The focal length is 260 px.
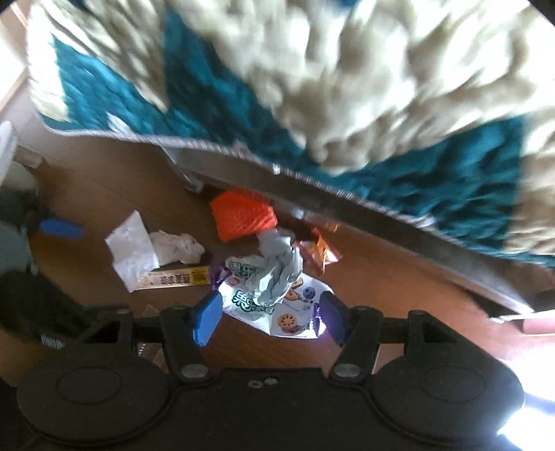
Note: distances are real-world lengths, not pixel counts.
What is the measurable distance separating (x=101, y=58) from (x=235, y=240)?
297 mm

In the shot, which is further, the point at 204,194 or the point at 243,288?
the point at 204,194

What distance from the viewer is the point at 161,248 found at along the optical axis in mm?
374

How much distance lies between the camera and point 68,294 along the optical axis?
38.7cm

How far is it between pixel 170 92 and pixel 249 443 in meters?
0.181

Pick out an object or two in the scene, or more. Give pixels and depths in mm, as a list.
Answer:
- crumpled tissue [180, 248]: 353 mm
- teal-and-cream blanket [312, 87]: 90 mm
- flat white paper napkin [129, 248]: 384 mm
- large white foil snack bag [270, 310]: 327 mm
- wooden floor [399, 278]: 338 mm
- long yellow-ended snack wrapper [176, 278]: 367 mm

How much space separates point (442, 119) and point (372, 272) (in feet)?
0.976

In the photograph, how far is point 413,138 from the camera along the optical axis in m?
0.091

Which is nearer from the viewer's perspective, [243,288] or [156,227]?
[243,288]

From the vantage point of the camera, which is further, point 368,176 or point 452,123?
point 368,176

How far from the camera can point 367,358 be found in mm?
61

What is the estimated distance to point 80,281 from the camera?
39.2 centimetres

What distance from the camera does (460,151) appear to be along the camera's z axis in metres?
0.082

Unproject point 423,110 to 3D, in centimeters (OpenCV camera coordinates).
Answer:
(5.6, -4.7, 7.6)

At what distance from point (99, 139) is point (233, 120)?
0.575 metres

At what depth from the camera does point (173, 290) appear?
1.200 feet

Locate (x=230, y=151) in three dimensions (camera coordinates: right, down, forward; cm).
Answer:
(-3.4, -6.5, 18.9)

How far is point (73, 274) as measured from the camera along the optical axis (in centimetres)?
39.9
